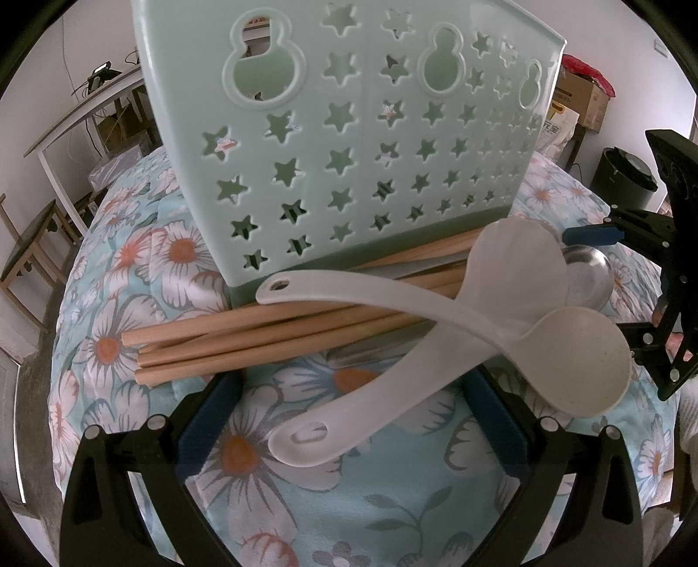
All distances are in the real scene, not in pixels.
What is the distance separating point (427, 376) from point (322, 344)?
3.9cm

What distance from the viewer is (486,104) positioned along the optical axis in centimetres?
8.1

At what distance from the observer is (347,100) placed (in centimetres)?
6.6

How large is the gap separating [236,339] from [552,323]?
5.23 inches

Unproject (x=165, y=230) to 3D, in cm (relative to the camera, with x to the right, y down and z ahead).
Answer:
(-12.1, -4.2, 14.3)

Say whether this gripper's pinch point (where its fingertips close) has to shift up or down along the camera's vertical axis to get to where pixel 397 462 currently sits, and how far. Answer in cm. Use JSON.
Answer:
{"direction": "down", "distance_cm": 2.1}

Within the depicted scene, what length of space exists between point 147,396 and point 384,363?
105mm

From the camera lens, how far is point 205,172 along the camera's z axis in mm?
64

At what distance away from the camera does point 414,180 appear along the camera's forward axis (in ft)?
0.327

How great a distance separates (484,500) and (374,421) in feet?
0.174

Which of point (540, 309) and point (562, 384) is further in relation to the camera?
point (540, 309)

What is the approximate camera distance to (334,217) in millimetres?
98

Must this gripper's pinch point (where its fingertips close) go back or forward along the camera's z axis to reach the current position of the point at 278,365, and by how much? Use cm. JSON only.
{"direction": "back", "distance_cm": 2.8}

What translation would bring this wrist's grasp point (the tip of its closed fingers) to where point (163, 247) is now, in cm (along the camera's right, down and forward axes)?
(-11.3, -6.3, 0.3)

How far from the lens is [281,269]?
104 millimetres

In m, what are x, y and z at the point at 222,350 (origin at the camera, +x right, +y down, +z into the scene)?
(-0.048, 0.021, 0.091)

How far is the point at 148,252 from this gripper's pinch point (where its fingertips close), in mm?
139

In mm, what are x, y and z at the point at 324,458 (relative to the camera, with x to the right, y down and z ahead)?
(-8, 50, 71)

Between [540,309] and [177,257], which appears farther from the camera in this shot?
[177,257]

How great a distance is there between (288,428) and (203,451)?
3.1 cm

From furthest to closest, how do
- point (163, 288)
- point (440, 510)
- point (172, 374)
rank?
point (163, 288) > point (172, 374) > point (440, 510)

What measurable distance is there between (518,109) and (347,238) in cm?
10.7

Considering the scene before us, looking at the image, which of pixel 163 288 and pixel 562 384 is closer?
pixel 562 384

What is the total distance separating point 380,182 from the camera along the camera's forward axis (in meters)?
0.095

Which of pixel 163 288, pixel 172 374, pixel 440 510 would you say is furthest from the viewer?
pixel 163 288

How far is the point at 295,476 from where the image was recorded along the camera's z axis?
74 mm

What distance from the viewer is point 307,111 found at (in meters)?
0.064
